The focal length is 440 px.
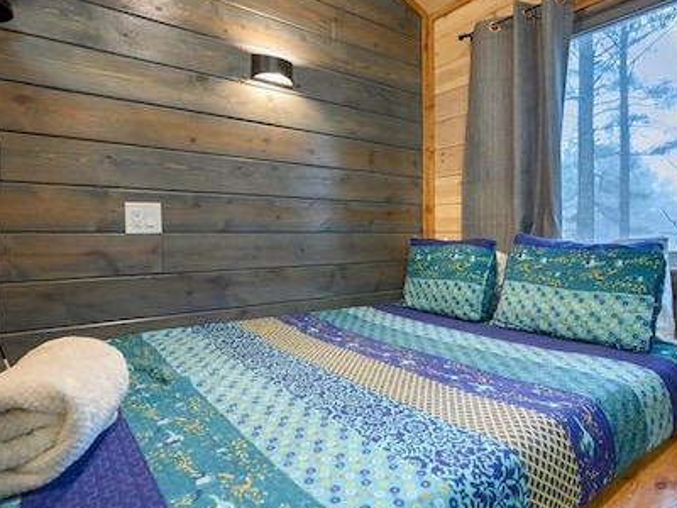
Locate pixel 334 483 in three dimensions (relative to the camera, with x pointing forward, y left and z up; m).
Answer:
(0.72, 0.00, -0.36)

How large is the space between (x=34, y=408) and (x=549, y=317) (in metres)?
1.43

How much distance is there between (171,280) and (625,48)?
85.1 inches

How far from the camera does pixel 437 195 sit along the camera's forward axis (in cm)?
256

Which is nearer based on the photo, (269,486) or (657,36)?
(269,486)

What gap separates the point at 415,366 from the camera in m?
1.27

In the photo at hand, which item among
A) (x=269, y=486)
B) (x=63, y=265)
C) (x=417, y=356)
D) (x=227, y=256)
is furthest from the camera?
(x=227, y=256)

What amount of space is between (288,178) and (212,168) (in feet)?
1.15

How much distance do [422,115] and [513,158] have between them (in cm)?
75

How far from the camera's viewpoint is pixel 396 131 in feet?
8.07

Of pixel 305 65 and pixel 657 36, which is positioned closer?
pixel 657 36

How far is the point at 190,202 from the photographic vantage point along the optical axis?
1.89 metres

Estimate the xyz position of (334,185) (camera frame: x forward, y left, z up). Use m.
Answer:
(2.26, 0.01, 0.36)

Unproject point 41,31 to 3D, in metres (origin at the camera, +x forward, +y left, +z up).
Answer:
(1.60, 0.98, 0.76)

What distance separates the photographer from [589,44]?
1.85 m

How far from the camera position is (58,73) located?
5.35 ft

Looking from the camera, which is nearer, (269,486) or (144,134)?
(269,486)

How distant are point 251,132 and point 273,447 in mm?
1491

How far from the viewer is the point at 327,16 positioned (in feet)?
7.22

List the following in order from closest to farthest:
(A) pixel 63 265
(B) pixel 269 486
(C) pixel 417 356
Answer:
1. (B) pixel 269 486
2. (C) pixel 417 356
3. (A) pixel 63 265

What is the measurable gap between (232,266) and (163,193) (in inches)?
16.1

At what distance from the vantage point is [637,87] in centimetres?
167

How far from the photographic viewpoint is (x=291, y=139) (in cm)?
212
